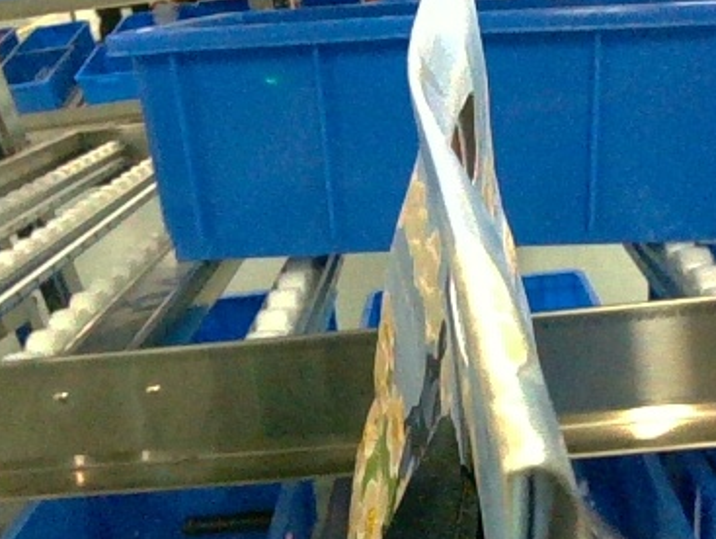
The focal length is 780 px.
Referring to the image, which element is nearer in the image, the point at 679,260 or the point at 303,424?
the point at 303,424

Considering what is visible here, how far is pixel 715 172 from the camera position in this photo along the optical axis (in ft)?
1.759

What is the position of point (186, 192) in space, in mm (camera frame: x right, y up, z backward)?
(-130, 58, -598)

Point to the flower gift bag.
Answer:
(437,225)

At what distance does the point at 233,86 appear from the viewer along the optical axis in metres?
0.556

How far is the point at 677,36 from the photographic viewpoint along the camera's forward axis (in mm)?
504

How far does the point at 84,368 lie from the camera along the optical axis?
19.30 inches

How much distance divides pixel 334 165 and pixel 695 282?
28.1 centimetres

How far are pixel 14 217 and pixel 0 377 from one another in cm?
65.9

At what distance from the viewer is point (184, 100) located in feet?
1.875

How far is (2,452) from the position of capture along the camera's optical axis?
522mm

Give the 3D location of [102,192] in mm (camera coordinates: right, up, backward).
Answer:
(-344, 104, -1069)

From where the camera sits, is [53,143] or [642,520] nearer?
[642,520]

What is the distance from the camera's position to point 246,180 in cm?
58.8

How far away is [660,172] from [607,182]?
37 millimetres

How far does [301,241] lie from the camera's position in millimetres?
597

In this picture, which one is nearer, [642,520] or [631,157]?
[631,157]

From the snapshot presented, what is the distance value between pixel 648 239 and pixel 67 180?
951 mm
